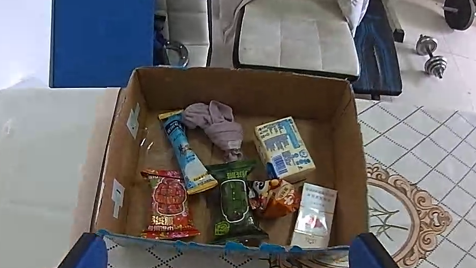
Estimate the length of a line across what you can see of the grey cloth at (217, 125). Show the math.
True span ~ 9.9 cm
Edges: (192, 104), (241, 145)
Span in the image = sqrt((241 - 192)**2 + (145 - 104)**2) = 64 px
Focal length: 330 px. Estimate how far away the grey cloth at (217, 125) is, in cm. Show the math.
Distance from the camera = focal length * true span / span in the image = 330 * 9.9 / 64 = 51.0 cm
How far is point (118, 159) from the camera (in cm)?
43.7
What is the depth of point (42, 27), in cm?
73.2
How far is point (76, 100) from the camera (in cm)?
57.8
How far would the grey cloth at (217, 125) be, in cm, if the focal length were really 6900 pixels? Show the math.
Distance from the camera = focal length * true span / span in the image = 6900 * 9.9 / 64 = 1067.3 cm
